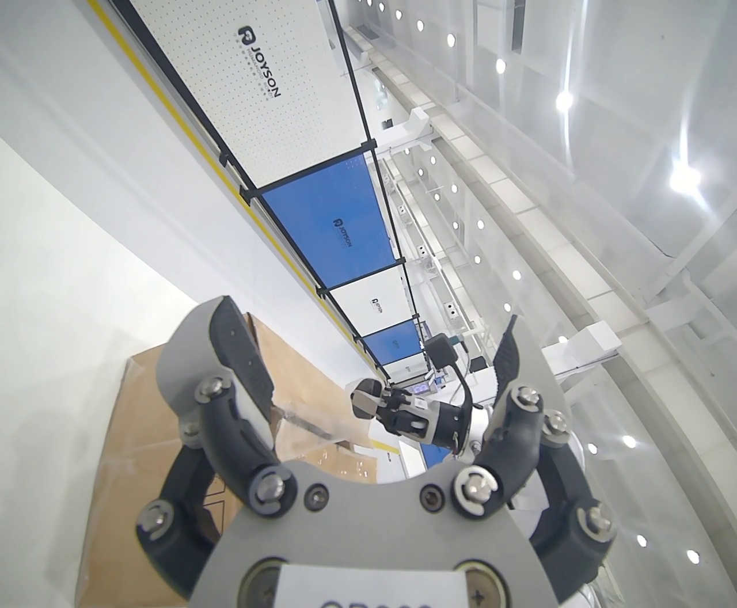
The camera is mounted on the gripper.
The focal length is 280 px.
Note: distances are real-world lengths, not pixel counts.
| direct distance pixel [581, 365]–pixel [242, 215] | 25.6 ft |
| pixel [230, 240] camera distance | 6.0 ft |
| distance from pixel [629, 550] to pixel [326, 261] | 34.8 ft |
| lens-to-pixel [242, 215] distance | 7.0 ft |
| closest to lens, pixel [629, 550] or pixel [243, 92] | pixel [243, 92] |
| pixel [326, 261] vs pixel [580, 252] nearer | pixel [326, 261] |
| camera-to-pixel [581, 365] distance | 21.4 ft |
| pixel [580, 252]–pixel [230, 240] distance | 28.5 ft |
